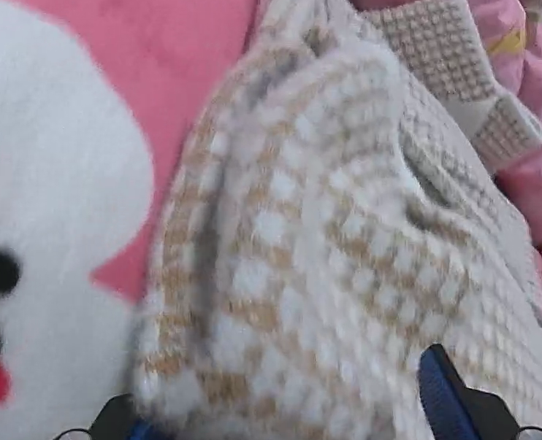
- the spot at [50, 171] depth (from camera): 11.1 centimetres
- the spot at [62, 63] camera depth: 12.8 centimetres
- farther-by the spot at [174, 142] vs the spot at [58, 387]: 6.1 centimetres
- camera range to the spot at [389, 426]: 12.4 centimetres
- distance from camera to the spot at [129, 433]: 7.9 centimetres
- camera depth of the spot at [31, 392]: 8.9 centimetres
